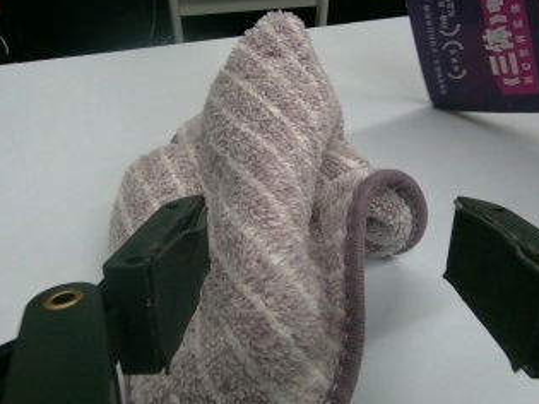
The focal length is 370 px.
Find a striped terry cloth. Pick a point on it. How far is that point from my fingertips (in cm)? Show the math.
Where the fingertips would meet: pixel (324, 223), depth ≈ 11.4 cm
Striped terry cloth: pixel (272, 206), depth ≈ 13.4 cm
Forward = object depth − fingertip depth = 13.4 − 11.4 = 2.0 cm
Right of the fingertips ≈ -1.7 cm
Down from the fingertips ≈ -0.5 cm
Straight-line distance = √(forward² + right² + down²) = √(2.0² + (-1.7)² + (-0.5)²) = 2.7 cm
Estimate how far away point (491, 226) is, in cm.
8.2
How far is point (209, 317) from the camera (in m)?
0.13
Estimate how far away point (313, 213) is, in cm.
16.0
